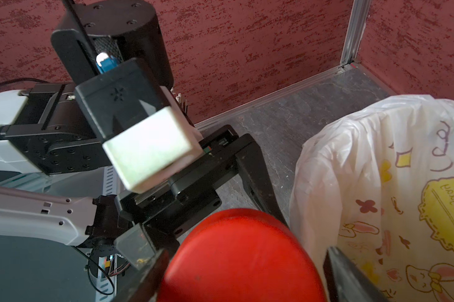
To grab the white printed bag at (434, 203), do I steer left or right? Format: JSON
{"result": "right"}
remaining fingertip advance to the white printed bag at (434, 203)? (Unit: meters) No need to be exact. Format: JSON
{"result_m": 0.13}
